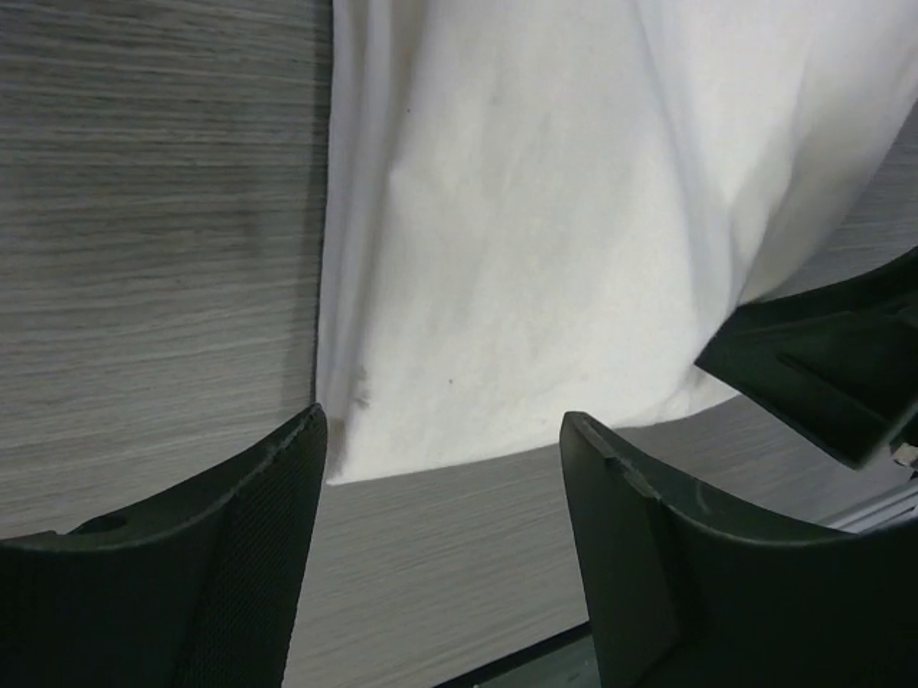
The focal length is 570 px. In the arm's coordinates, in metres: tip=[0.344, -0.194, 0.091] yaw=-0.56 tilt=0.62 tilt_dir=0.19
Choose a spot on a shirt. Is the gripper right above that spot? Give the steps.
Shirt: at (545, 245)
Going straight down, the gripper lands at: (381, 343)
Error right in the picture ≈ 0.060 m
Error up in the picture ≈ 0.027 m
Picture right, in the arm's axes = (cos(yaw), sin(yaw)) = (cos(-0.56), sin(-0.56)) = (0.847, -0.531)
Picture up, in the arm's axes = (-sin(yaw), cos(yaw)) = (0.531, 0.847)
Move = error right × picture right + error up × picture up = 0.060 × (0.847, -0.531) + 0.027 × (0.531, 0.847) = (0.065, -0.009) m
Goal = tip + move = (0.344, -0.194) + (0.065, -0.009) = (0.409, -0.203) m
Distance to move = √(0.065² + (-0.009)²) = 0.066 m
Lined up (within 0.02 m)? 0.066 ≥ 0.02, so no
